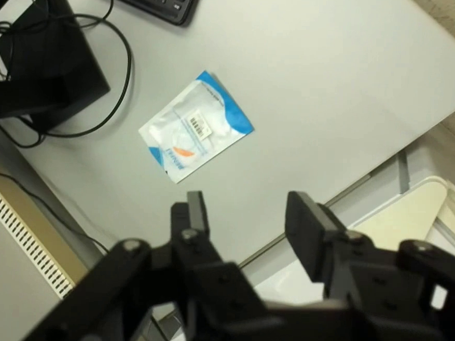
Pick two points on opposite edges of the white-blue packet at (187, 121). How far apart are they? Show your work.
Physical span: about 13.5 cm
Edge pixels: (172, 101), (215, 156)
Span in pixels = sqrt((215 - 172)^2 + (156 - 101)^2) = 70 px
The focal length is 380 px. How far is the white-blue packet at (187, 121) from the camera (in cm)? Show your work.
Distance from the camera = focal length * physical span / span in pixels = 380 * 13.5 / 70 = 73.3 cm
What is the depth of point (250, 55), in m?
0.648
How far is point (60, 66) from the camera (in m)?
0.847
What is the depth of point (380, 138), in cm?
58.3
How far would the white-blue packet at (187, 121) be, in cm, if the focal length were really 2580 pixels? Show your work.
Distance from the camera = focal length * physical span / span in pixels = 2580 * 13.5 / 70 = 497.6 cm
